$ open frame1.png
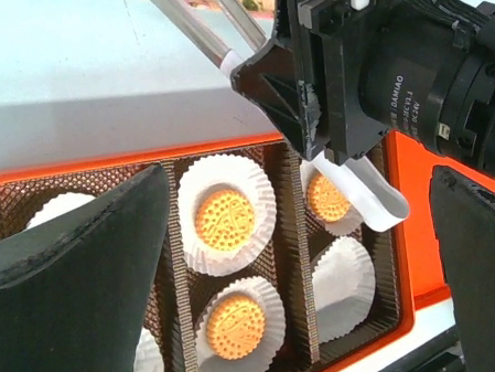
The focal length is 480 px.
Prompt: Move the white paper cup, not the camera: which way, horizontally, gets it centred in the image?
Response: Left.

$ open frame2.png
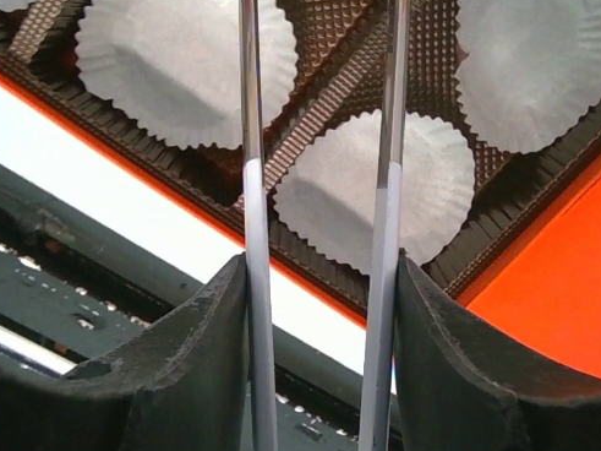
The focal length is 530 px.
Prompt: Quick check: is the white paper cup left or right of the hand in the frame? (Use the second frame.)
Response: Left.

